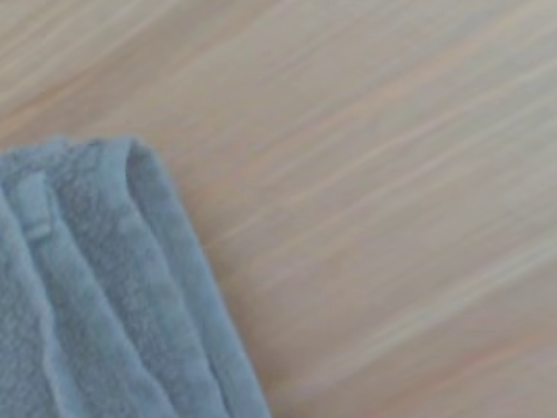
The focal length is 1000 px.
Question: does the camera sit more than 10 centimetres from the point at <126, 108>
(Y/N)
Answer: Y

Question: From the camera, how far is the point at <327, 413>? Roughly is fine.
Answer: 21 centimetres or so.

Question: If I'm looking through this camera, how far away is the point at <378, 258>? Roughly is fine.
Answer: The camera is 21 centimetres from the point at <378, 258>.

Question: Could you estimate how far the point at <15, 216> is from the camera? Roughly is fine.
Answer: Around 22 centimetres.

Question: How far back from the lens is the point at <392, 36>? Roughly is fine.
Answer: Close to 22 centimetres.

